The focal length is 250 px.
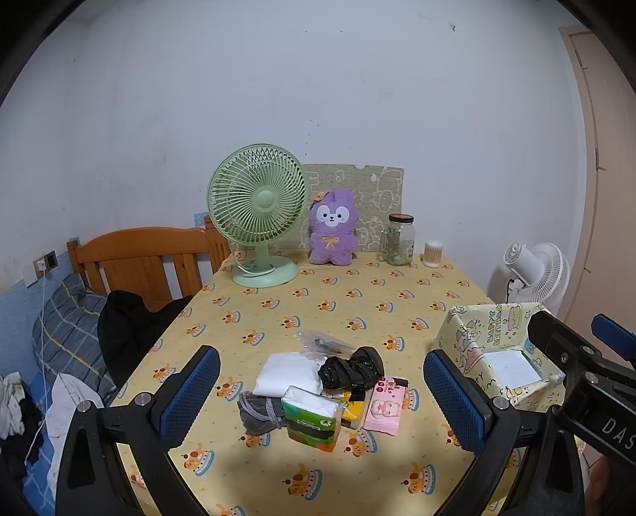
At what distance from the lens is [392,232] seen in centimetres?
65.9

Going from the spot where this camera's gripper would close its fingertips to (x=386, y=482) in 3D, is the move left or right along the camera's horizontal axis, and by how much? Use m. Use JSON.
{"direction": "right", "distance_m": 0.066}

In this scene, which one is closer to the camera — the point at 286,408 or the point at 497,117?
the point at 286,408

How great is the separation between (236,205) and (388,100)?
0.570 metres

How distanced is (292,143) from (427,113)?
44.4cm

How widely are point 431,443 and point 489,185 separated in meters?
0.849

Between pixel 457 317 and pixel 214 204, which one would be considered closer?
pixel 457 317

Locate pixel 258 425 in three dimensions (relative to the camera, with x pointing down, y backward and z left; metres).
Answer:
(0.160, -0.225, 0.067)

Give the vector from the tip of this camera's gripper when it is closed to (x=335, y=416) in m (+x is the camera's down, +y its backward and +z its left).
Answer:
(0.088, -0.062, -0.014)

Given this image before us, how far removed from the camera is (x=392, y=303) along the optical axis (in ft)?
1.629

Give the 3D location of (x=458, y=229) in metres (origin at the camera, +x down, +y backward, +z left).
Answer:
(-0.170, -0.754, -0.487)

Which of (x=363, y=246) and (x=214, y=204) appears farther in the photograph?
(x=363, y=246)

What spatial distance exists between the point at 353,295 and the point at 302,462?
373 millimetres

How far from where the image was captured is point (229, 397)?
0.918 feet

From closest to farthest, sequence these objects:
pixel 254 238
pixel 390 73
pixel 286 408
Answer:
1. pixel 286 408
2. pixel 254 238
3. pixel 390 73

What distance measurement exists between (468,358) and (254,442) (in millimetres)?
254

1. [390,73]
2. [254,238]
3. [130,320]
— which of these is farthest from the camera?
[130,320]

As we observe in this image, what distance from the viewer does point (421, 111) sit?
1.951 feet

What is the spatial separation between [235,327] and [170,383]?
1.209 feet

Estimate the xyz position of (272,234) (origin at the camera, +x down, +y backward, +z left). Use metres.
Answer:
(-0.094, -0.523, 0.104)

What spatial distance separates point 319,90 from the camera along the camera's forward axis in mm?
577

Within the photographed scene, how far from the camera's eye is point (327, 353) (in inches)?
11.60

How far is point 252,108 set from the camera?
59.7cm

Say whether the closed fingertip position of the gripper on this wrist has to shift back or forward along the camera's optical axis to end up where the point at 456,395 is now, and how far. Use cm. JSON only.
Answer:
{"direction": "back", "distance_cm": 5.6}

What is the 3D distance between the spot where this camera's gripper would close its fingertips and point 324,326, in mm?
306

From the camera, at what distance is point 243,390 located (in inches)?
11.52

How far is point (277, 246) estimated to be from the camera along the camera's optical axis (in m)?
0.788
